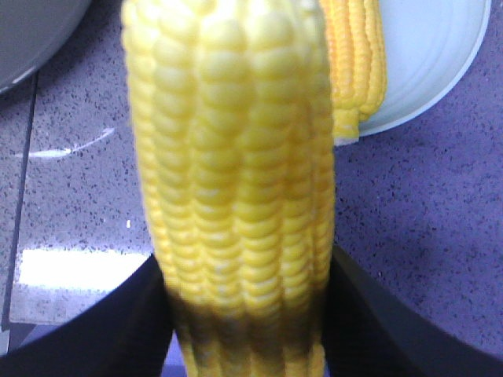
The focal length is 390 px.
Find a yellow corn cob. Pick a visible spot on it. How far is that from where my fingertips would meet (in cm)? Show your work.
Where the fingertips would meet: pixel (252, 272), depth ≈ 12.0 cm
Yellow corn cob: pixel (229, 78), depth ≈ 6.6 cm
Ahead = object depth - fingertip depth = 6.6 - 12.0 = -5.4 cm
Right of the fingertips ≈ -0.4 cm
Down from the fingertips ≈ -4.7 cm
Straight-line distance = √(ahead² + right² + down²) = √((-5.4)² + (-0.4)² + (-4.7)²) = 7.2 cm
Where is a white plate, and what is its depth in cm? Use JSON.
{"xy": [434, 37], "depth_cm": 24.8}
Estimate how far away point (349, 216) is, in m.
0.24
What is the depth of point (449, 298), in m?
0.24
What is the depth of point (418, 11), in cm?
25.1
